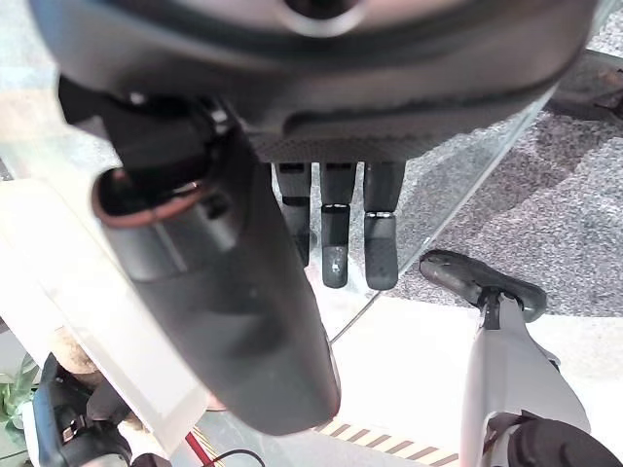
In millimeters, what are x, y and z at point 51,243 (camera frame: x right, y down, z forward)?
(-260, 0, 298)

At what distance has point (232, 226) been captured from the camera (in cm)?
6.2

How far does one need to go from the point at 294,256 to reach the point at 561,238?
59.2cm

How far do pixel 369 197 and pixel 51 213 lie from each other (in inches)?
13.76

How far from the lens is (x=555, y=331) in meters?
0.557

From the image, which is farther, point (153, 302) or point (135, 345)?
point (135, 345)

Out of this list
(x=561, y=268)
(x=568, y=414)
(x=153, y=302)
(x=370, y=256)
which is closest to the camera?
(x=153, y=302)

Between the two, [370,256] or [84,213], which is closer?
[370,256]

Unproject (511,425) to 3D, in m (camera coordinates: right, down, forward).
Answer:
(0.162, 0.145, 0.233)

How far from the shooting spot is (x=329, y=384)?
10.2 centimetres

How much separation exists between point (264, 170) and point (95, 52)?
36 mm

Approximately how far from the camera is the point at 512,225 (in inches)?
20.25

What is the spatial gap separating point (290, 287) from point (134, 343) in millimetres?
298

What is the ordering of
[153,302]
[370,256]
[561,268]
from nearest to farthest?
[153,302], [370,256], [561,268]

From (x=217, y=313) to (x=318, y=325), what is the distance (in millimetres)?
38

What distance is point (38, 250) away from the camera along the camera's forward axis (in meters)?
0.286

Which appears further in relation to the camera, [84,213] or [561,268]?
[561,268]

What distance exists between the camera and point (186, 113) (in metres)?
0.052

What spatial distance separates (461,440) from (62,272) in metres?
0.418

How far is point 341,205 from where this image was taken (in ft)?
0.492

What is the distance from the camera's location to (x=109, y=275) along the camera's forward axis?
0.320 meters

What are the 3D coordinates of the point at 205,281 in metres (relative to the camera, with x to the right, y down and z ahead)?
(-0.022, 0.008, 0.063)

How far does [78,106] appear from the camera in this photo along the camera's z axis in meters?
0.050
